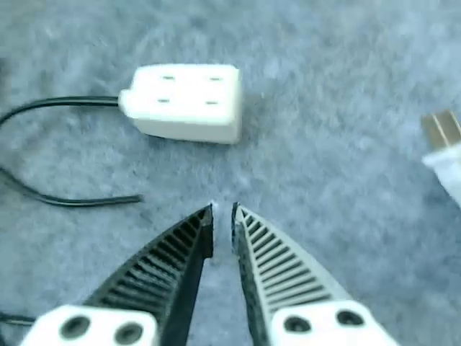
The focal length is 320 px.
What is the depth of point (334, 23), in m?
0.159
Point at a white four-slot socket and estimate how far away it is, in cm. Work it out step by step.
Location: (186, 103)
Edge pixels: (118, 102), (241, 104)
Size in pixels = sqrt((241 - 118)^2 + (104 - 102)^2) = 123 px
Actual size: about 5.7 cm
Distance = focal length * actual size / size in pixels = 320 * 5.7 / 123 = 14.8 cm
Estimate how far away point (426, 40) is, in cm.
15.0
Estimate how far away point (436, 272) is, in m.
0.136
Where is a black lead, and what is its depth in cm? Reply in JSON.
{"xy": [59, 101], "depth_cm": 17.1}
